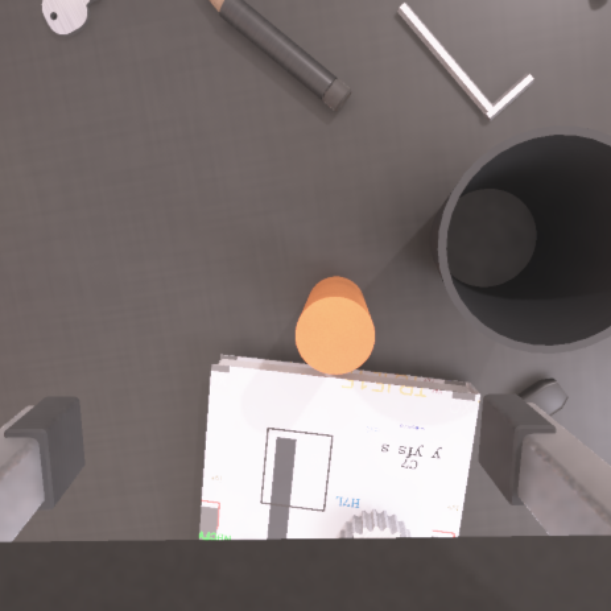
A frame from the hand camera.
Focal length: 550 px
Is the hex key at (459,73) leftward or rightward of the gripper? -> right
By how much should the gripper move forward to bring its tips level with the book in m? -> about 0.155 meters
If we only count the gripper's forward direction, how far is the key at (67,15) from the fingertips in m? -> about 0.200 meters
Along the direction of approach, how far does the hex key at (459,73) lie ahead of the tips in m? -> about 0.177 meters
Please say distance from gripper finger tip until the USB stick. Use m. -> about 0.216 meters
